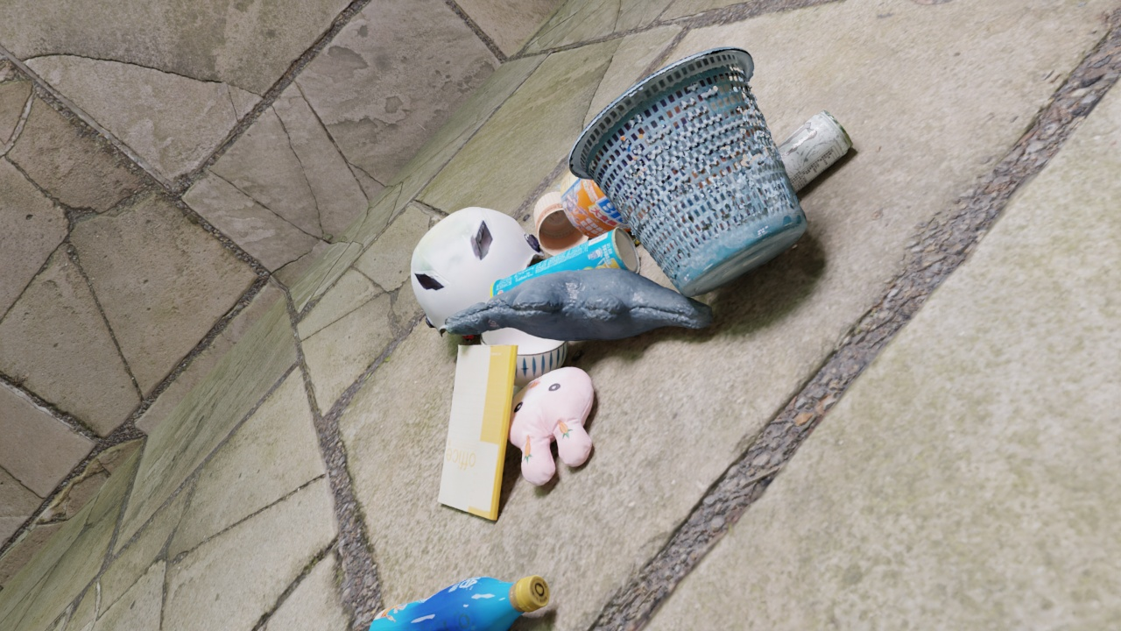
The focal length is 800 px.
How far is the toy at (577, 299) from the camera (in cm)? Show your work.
Edge pixels: (447, 318), (712, 318)
Physical span ≈ 32.7 cm
Span in the image = 712 − 447 = 265 px
Distance from the camera = focal length × physical span / span in the image = 800 × 32.7 / 265 = 98.7 cm
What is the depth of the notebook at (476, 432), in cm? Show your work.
Edge pixels: (492, 345), (470, 514)
Physical span ≈ 21.1 cm
Span in the image = √((492 − 470)² + (514 − 345)²) = 170 px
Distance from the camera = focal length × physical span / span in the image = 800 × 21.1 / 170 = 99.3 cm
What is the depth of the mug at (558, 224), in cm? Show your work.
Edge pixels: (541, 196), (572, 247)
Physical span ≈ 9.8 cm
Span in the image = √((572 − 541)² + (247 − 196)²) = 60 px
Distance from the camera = focal length × physical span / span in the image = 800 × 9.8 / 60 = 130.7 cm
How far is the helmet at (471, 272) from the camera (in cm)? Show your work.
Edge pixels: (416, 299), (513, 218)
Physical span ≈ 20.8 cm
Span in the image = √((513 − 416)² + (299 − 218)²) = 126 px
Distance from the camera = focal length × physical span / span in the image = 800 × 20.8 / 126 = 132.1 cm
